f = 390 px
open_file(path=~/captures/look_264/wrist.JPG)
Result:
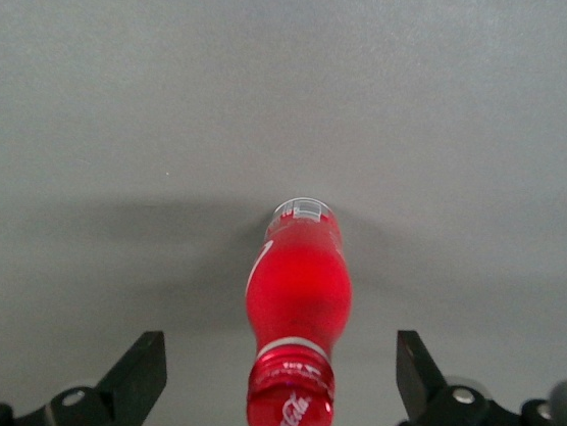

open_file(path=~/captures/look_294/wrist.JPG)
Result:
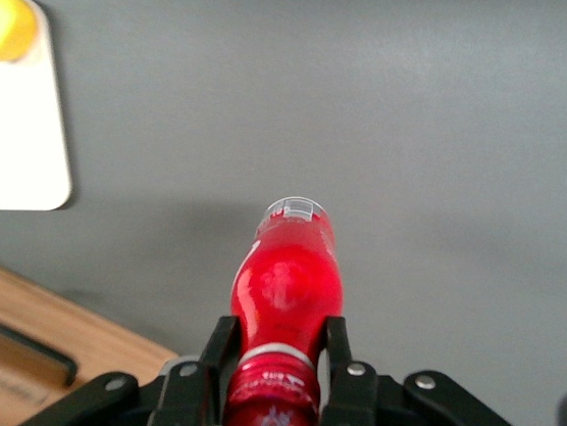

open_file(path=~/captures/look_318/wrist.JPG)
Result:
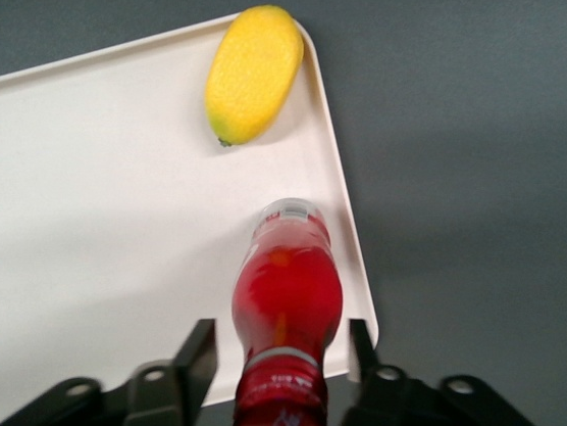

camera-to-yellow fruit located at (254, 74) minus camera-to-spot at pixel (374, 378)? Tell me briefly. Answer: Around 119 mm deeper.
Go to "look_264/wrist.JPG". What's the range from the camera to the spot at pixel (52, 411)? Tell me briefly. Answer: Maybe 98 mm.
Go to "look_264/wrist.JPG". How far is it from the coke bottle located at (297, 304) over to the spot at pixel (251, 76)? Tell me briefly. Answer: Just about 181 mm.
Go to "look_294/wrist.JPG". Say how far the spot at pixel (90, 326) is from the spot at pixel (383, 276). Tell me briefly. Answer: It's about 417 mm.
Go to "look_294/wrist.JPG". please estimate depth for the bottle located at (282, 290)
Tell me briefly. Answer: The camera is 147 mm from the bottle located at (282, 290).
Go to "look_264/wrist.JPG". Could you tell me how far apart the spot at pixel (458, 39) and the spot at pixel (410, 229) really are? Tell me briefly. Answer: I get 138 mm.
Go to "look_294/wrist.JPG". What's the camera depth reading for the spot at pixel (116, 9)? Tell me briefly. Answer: 481 mm or so.
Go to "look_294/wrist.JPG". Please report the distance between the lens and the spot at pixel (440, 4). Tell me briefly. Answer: 452 mm, roughly.
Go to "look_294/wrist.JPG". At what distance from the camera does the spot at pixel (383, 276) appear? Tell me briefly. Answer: 546 mm or so.
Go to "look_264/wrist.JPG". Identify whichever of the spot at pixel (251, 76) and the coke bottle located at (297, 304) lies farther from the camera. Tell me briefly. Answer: The spot at pixel (251, 76), it's more distant.
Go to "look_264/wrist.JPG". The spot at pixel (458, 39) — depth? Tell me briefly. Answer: Somewhere near 260 mm.
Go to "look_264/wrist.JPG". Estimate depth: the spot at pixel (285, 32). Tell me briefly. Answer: The spot at pixel (285, 32) sits about 265 mm away.
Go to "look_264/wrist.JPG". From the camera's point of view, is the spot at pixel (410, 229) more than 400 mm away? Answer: No
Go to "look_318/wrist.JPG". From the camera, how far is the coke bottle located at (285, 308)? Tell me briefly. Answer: It's about 155 mm away.
